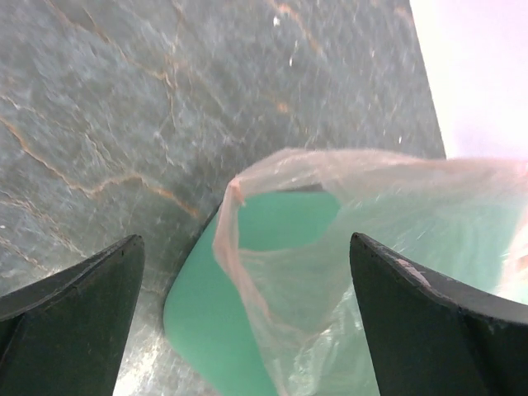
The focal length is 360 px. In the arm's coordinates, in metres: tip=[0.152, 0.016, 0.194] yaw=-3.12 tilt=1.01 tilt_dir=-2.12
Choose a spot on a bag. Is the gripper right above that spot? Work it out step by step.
Bag: at (515, 224)
Going straight down, the gripper lands at: (97, 206)
Gap right in the picture ≈ 0.155 m
Gap up in the picture ≈ -0.003 m
Picture right, in the arm's axes = (cos(yaw), sin(yaw)) = (cos(-3.12), sin(-3.12)) = (-1.000, -0.022)
Picture up, in the arm's axes = (-sin(yaw), cos(yaw)) = (0.022, -1.000)
Move = gap right * picture right + gap up * picture up = 0.155 * (-1.000, -0.022) + (-0.003) * (0.022, -1.000) = (-0.155, 0.000) m
Goal = tip + move = (0.152, 0.016) + (-0.155, 0.000) = (-0.003, 0.016) m
Length of the move = sqrt((-0.155)^2 + 0.000^2) = 0.155 m
Lined up (within 0.02 m)? 0.155 >= 0.02, so no
